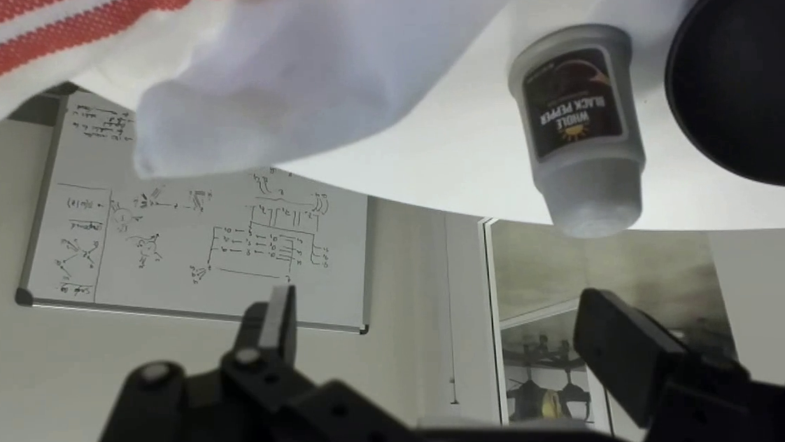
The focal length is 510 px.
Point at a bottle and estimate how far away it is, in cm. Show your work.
Location: (569, 77)
Opposite edges: (565, 28), (591, 237)
Size in pixels = √((591 - 565)² + (237 - 28)²) = 211 px
Real size ≈ 7.9 cm
Depth = focal length · real size / size in pixels = 510 · 7.9 / 211 = 19.1 cm
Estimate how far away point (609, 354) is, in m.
0.142
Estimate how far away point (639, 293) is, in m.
3.046
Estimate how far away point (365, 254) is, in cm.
155.2
